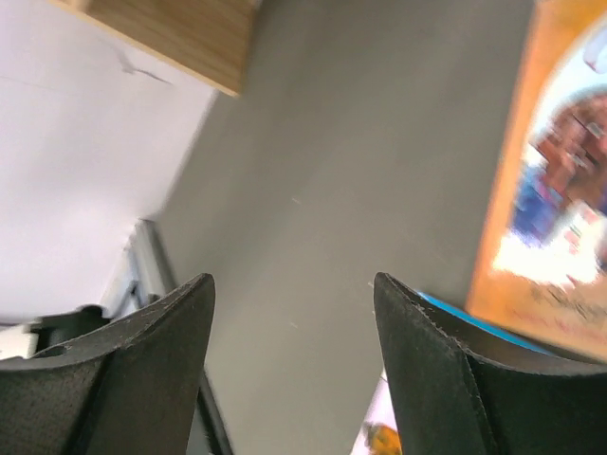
### does the orange book at 560,190 fall within 10 cm of gripper tips
Write 1 for yes and 0 for no.
0

